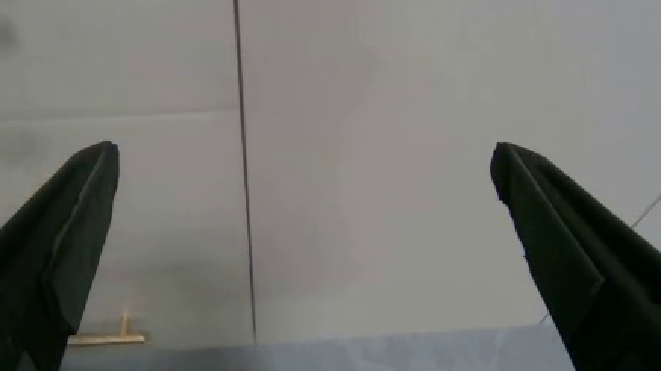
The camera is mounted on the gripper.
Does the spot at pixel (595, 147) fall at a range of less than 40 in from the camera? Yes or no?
Yes
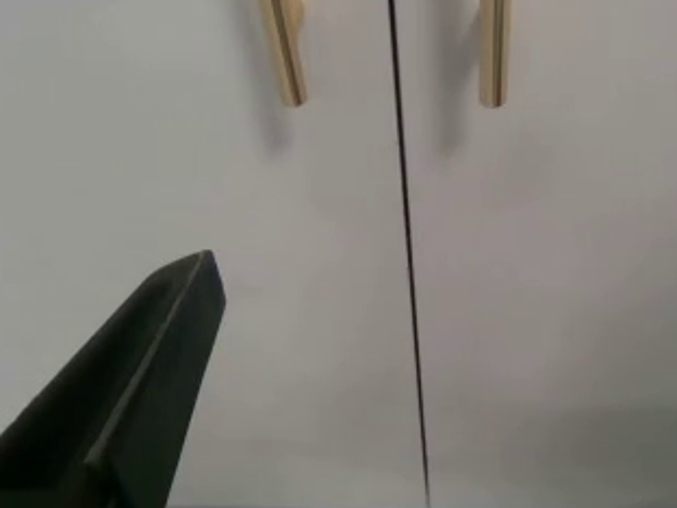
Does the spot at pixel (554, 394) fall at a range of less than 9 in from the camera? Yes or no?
No
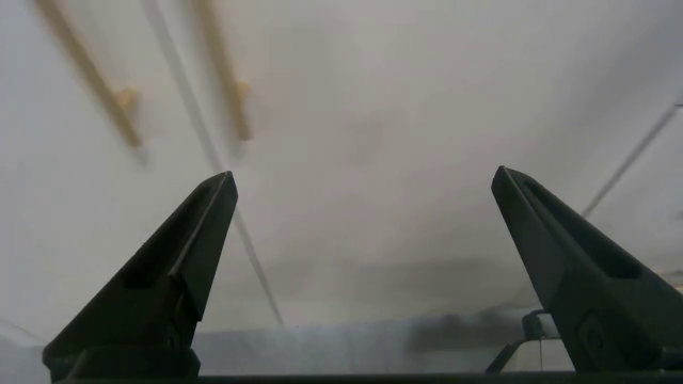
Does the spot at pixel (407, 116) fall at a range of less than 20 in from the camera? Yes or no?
Yes
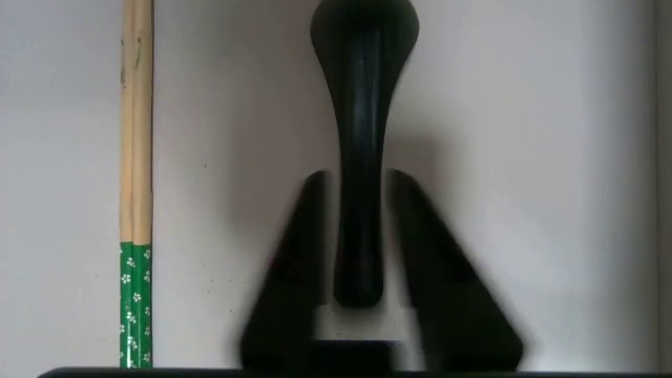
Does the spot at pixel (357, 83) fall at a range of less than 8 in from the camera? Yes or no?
Yes
